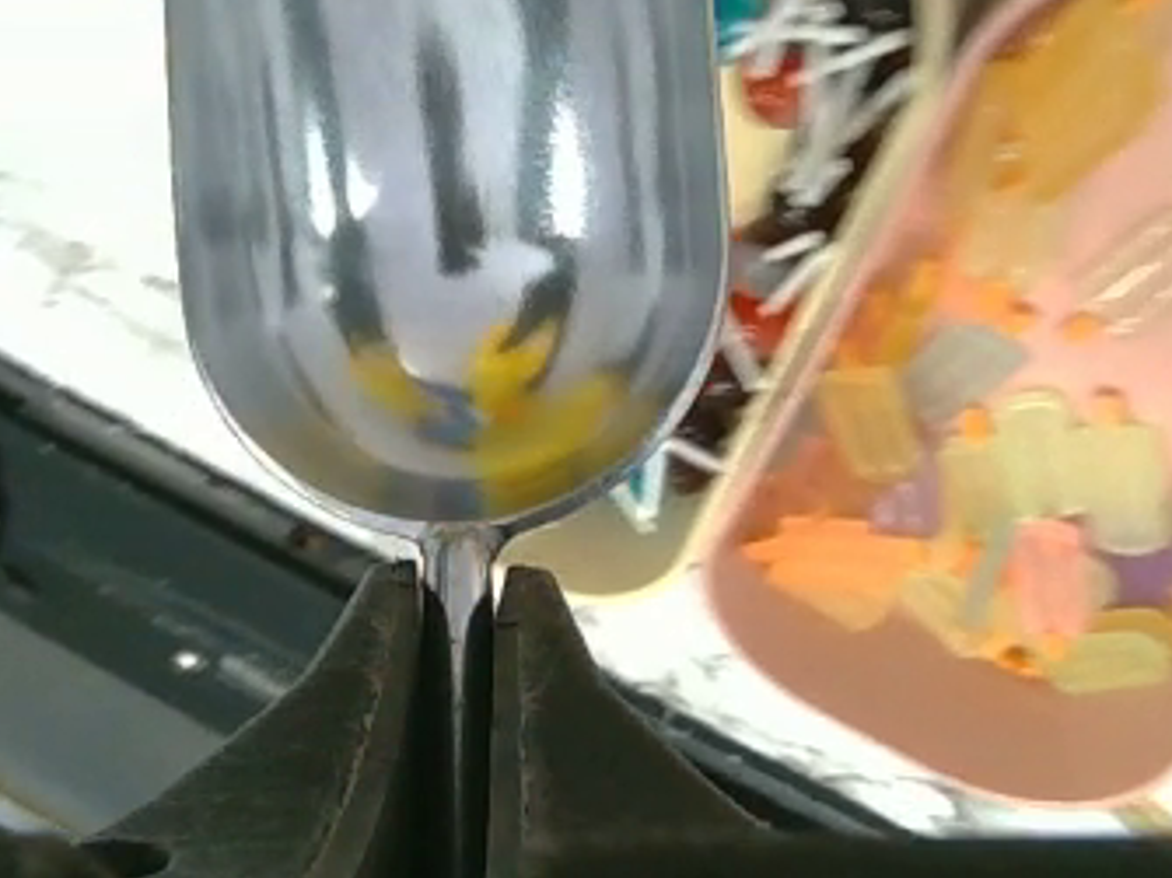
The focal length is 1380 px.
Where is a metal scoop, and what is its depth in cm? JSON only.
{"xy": [442, 113], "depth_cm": 13.8}
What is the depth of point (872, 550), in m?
0.299
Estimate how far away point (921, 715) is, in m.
0.304
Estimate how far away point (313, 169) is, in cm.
14.1
